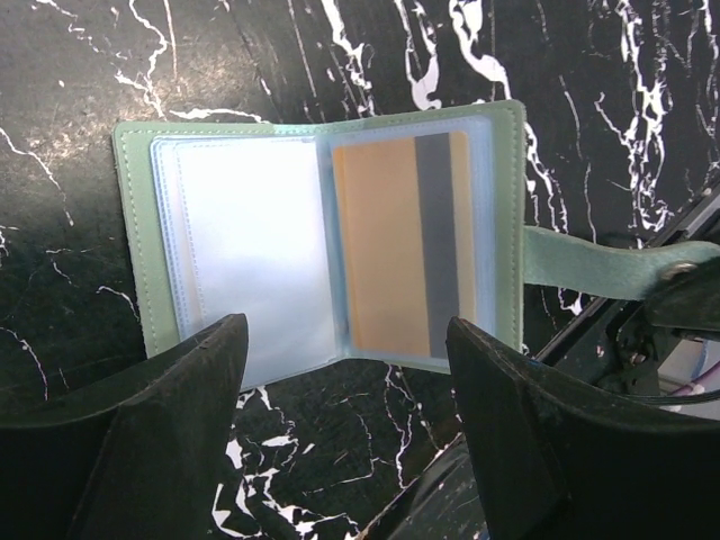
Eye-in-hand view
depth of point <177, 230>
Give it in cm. 15.8 centimeters
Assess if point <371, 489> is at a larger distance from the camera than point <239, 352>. yes
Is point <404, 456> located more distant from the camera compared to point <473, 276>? yes
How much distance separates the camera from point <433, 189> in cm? 15.3 centimeters
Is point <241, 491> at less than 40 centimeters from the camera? yes
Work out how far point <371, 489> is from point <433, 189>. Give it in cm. 16.0 centimeters
